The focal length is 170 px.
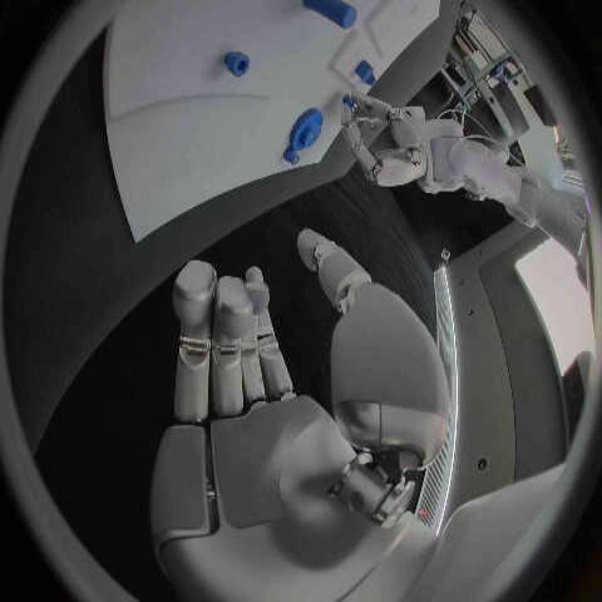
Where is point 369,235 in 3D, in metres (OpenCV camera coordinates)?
(0.633, -0.453, 1.341)

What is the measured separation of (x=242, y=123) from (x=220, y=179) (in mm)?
64

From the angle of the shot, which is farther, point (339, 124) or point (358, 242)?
point (358, 242)

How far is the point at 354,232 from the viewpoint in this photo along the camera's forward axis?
1229 millimetres

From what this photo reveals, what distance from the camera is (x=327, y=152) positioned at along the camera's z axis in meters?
0.369

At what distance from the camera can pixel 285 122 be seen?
0.172 metres

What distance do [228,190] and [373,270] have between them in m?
1.212

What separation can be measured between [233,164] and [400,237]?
6.930 ft

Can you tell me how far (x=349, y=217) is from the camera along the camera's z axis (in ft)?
4.138

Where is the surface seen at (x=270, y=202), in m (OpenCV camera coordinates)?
(-0.059, -0.180, 0.359)

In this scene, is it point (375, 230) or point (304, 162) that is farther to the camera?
point (375, 230)

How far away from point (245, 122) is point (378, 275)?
1296mm

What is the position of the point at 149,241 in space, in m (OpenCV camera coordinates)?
(-0.172, -0.056, 0.149)

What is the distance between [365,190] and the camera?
1.642 m

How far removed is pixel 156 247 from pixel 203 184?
0.290 ft

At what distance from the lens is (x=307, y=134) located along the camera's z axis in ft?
0.665

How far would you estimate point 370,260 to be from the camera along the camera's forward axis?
4.049ft

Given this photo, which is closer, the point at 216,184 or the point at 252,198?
the point at 216,184

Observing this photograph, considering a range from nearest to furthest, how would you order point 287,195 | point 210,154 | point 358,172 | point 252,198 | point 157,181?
point 157,181, point 210,154, point 252,198, point 287,195, point 358,172

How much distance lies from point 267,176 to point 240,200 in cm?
6.1

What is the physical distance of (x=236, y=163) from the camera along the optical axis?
0.572ft

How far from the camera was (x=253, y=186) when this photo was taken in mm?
258

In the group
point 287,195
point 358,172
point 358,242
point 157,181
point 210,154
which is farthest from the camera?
point 358,172
